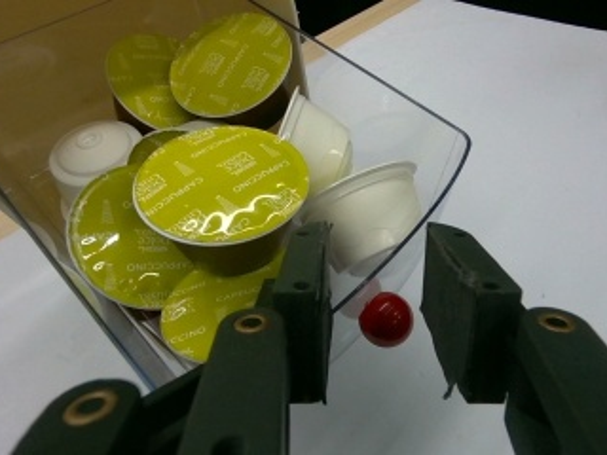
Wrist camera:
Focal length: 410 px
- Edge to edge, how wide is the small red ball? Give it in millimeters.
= 13
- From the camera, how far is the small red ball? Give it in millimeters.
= 105
